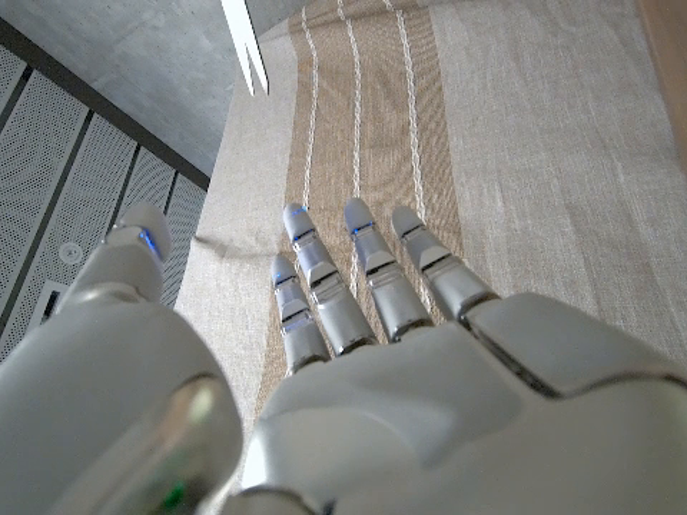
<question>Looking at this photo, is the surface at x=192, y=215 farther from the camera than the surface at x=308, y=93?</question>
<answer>Yes.</answer>
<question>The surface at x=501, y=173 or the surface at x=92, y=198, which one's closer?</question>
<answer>surface at x=501, y=173</answer>
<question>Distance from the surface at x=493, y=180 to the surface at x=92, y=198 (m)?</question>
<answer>1.368</answer>
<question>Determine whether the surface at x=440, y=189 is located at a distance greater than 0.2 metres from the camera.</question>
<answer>Yes.</answer>
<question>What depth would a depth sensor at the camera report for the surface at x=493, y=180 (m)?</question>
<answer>0.488</answer>
